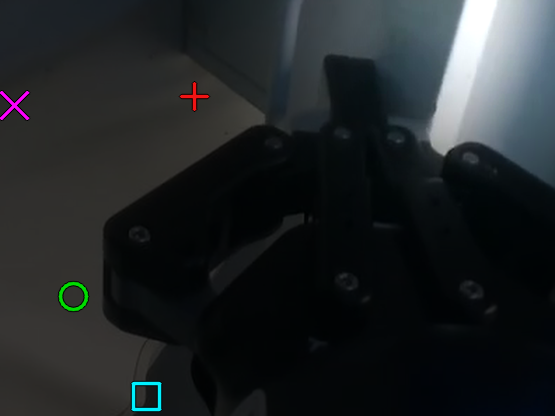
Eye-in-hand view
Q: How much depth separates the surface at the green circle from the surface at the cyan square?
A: Depth difference is 12.2 cm.
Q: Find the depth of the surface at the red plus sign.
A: Estimated at 60.7 cm.
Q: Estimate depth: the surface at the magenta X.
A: Roughly 50.5 cm from the viewpoint.
